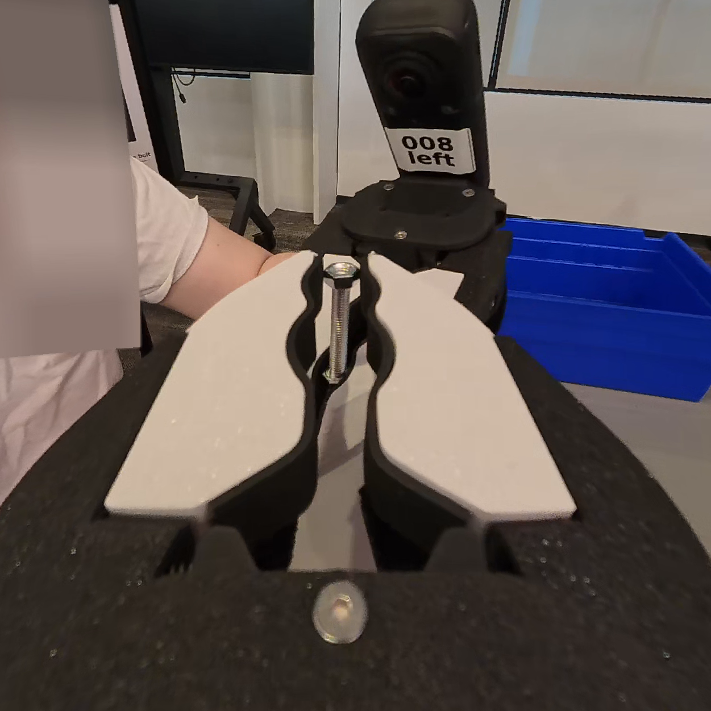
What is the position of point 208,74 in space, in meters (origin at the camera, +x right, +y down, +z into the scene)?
(-0.914, -1.768, 2.594)

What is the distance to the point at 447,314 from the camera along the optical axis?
101 mm

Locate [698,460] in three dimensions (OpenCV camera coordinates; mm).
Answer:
(293, 83, 416)

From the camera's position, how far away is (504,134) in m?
2.52

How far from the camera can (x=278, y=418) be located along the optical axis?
3.04 inches

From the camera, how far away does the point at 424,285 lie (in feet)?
0.36

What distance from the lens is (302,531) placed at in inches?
13.85

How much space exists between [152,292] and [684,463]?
494 mm

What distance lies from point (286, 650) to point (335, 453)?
0.337ft

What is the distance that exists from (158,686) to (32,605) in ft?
0.07

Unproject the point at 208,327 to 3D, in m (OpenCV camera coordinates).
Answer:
(-0.031, -0.007, 0.095)

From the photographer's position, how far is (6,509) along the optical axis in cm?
6.4

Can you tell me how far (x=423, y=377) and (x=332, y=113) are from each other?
284.1 cm

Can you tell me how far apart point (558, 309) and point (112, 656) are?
440 millimetres

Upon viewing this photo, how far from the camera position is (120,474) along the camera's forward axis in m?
0.07

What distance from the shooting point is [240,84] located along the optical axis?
258.1 centimetres

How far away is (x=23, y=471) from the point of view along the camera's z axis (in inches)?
13.50
